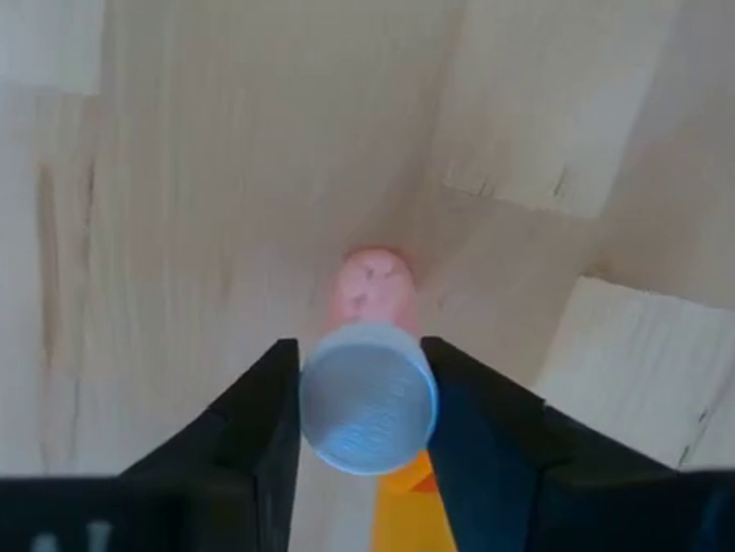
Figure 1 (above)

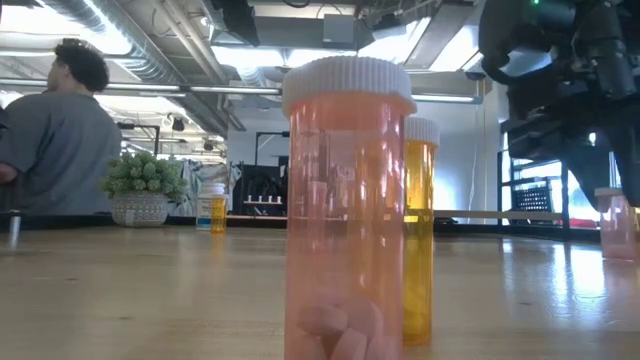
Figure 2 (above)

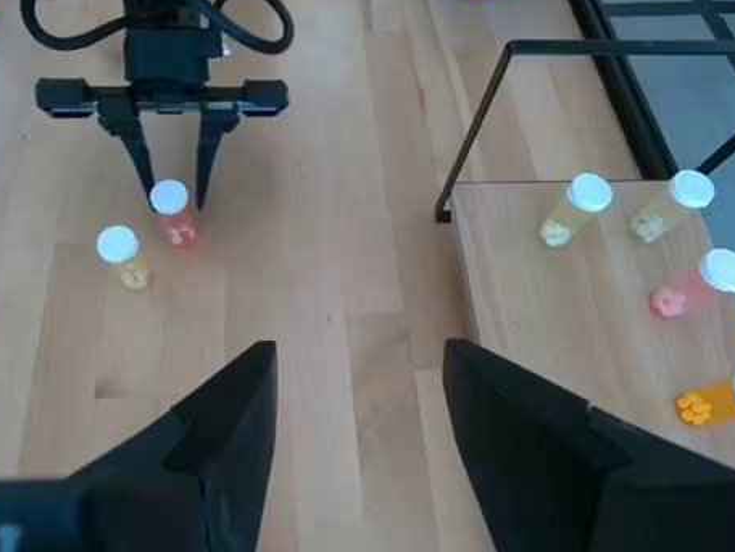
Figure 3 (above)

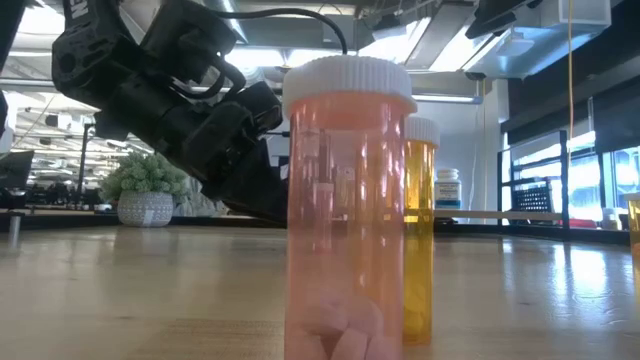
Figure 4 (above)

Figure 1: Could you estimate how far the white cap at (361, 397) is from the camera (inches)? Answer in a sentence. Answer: It's 4 in away.
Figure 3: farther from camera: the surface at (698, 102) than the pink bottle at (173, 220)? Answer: Yes.
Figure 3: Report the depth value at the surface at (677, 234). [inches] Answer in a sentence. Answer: That's 17 in.
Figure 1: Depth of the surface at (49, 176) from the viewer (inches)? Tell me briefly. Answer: 5 in.
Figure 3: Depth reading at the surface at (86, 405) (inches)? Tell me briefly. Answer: About 14 in.
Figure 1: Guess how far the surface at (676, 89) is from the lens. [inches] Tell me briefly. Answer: About 5 in.
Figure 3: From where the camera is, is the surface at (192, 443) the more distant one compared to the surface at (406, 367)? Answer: No.
